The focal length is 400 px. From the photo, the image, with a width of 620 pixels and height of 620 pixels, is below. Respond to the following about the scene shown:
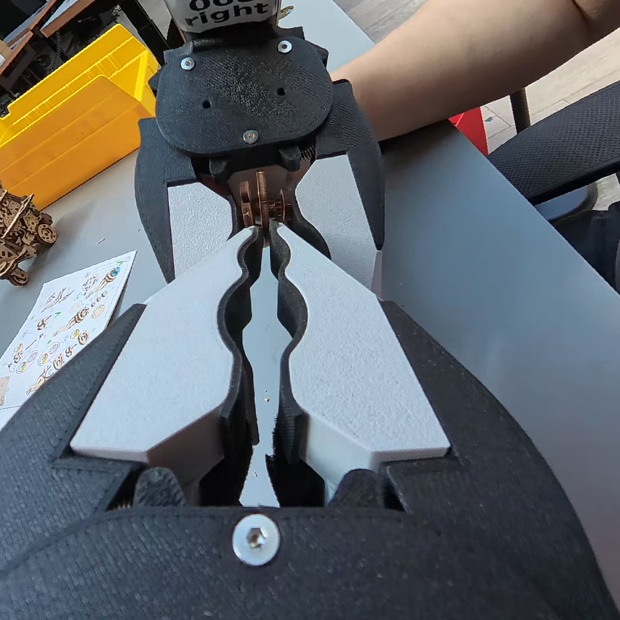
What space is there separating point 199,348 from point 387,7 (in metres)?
2.407

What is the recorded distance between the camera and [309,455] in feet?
0.250

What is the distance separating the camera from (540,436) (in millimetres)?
183

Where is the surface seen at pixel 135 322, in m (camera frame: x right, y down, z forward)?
(-0.041, 0.002, 0.087)

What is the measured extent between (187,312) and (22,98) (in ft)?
2.462

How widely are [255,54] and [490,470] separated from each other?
16.1cm

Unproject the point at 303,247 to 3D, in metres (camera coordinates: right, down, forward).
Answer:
(-0.003, -0.020, 0.116)

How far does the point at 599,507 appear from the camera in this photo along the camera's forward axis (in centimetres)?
16.6

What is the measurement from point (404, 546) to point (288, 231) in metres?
0.089

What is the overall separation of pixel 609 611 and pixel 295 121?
15.0 centimetres

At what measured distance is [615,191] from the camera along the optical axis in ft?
3.271

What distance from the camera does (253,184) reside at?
16.4cm

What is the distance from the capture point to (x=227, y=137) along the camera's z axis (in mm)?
145

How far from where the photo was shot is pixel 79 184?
0.528 m

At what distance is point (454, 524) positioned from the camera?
0.203ft

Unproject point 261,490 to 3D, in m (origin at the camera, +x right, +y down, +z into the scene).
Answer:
(-0.028, 0.091, 0.216)

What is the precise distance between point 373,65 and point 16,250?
437 millimetres

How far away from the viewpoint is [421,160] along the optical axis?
28.3 centimetres
